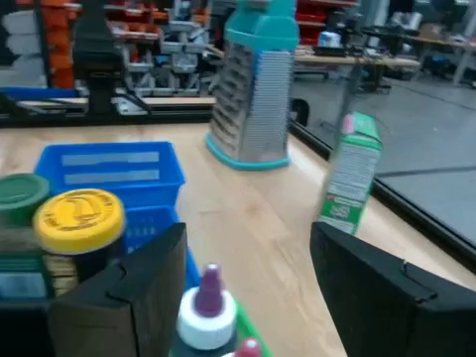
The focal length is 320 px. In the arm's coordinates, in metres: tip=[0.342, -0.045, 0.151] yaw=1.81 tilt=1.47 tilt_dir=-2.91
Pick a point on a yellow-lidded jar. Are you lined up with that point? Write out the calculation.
Yellow-lidded jar: pixel (76, 220)
Where the gripper would land if lowered vertically: below the image
Gap right in the image ~ -0.089 m
Gap up in the image ~ 0.064 m
Image right, in the arm's axes = (cos(yaw), sin(yaw)) = (cos(1.81), sin(1.81)) = (-0.237, 0.972)
Image up, in the arm's axes = (-sin(yaw), cos(yaw)) = (-0.972, -0.237)
Move = gap right * image right + gap up * image up = -0.089 * (-0.237, 0.972) + 0.064 * (-0.972, -0.237) = (-0.041, -0.102) m
New position = tip + move = (0.342, -0.045) + (-0.041, -0.102) = (0.301, -0.147) m
Distance to move = sqrt((-0.041)**2 + (-0.102)**2) = 0.110 m
Lined up (within 0.02 m)? 0.110 >= 0.02, so no
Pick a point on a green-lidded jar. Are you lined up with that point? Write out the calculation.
Green-lidded jar: pixel (11, 198)
Where the gripper would land if lowered vertically: below the image
Gap right in the image ~ -0.136 m
Gap up in the image ~ 0.080 m
Image right, in the arm's axes = (cos(yaw), sin(yaw)) = (cos(1.81), sin(1.81)) = (-0.237, 0.972)
Image up, in the arm's axes = (-sin(yaw), cos(yaw)) = (-0.972, -0.237)
Move = gap right * image right + gap up * image up = -0.136 * (-0.237, 0.972) + 0.080 * (-0.972, -0.237) = (-0.046, -0.151) m
New position = tip + move = (0.342, -0.045) + (-0.046, -0.151) = (0.296, -0.196) m
Distance to move = sqrt((-0.046)**2 + (-0.151)**2) = 0.158 m
Lined up (within 0.02 m)? 0.158 >= 0.02, so no
